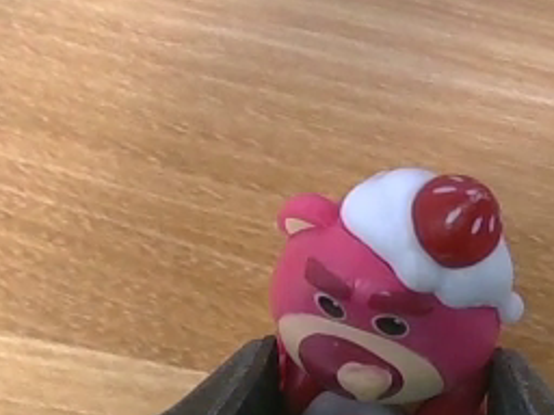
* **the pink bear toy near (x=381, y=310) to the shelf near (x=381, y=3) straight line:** 4.1 inches
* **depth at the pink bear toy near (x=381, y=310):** 4.8 inches
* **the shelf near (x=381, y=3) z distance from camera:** 7.9 inches
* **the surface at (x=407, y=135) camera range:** 7.4 inches
